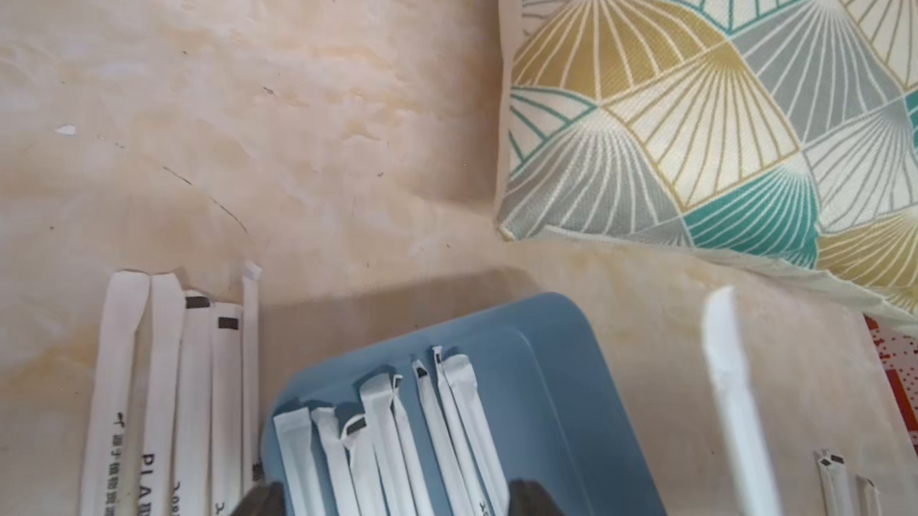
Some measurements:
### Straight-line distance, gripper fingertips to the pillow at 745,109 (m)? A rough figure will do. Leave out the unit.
0.24

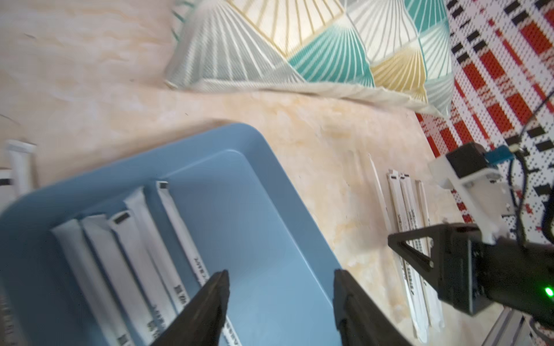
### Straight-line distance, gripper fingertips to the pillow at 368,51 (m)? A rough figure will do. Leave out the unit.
0.23

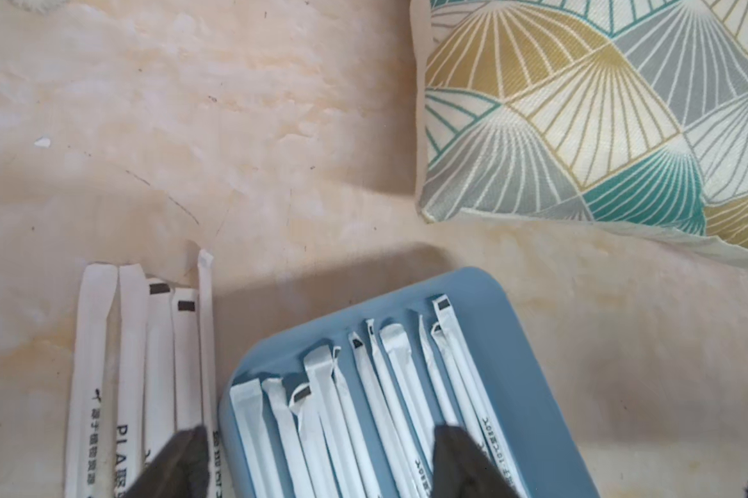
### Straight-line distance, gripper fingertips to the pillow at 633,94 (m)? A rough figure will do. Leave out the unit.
0.25

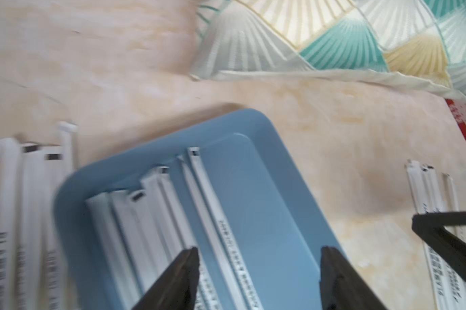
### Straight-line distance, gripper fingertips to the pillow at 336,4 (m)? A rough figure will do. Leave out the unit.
0.21

